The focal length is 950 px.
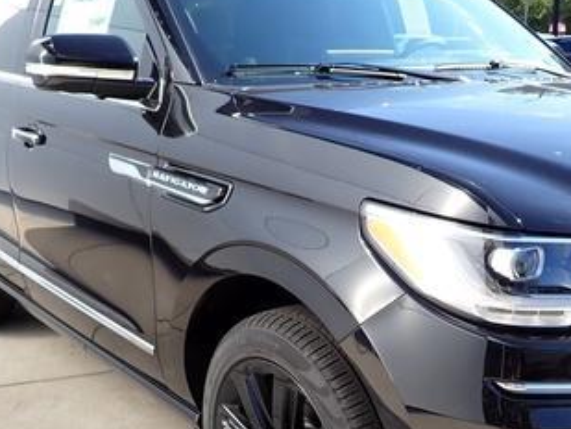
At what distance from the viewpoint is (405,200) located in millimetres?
2057

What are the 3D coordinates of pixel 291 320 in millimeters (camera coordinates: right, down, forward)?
(14, 263, 2344)

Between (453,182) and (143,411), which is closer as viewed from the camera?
(453,182)

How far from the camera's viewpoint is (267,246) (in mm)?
2373

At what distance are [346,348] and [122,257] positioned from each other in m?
1.18

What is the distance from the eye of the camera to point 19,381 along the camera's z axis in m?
4.39

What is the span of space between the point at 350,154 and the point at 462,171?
314 mm

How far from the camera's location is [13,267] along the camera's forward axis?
4079mm

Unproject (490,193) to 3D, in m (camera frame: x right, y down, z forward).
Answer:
(0.43, -0.05, 1.96)

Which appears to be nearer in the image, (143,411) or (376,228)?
(376,228)

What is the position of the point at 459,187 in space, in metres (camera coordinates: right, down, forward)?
(0.37, -0.06, 1.99)

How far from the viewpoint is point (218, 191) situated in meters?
2.59

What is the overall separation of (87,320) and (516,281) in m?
1.98

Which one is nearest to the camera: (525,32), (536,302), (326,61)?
(536,302)

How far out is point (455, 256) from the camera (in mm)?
1944

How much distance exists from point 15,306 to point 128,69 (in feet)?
8.74

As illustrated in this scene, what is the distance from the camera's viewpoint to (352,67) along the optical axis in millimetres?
3124

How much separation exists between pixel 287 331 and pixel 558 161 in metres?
0.77

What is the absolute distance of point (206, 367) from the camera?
2934 millimetres

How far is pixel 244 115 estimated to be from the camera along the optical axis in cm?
263

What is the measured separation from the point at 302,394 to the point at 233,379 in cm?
29

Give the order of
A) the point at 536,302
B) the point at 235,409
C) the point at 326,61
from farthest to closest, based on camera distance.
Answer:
the point at 326,61
the point at 235,409
the point at 536,302

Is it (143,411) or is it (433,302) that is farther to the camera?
(143,411)
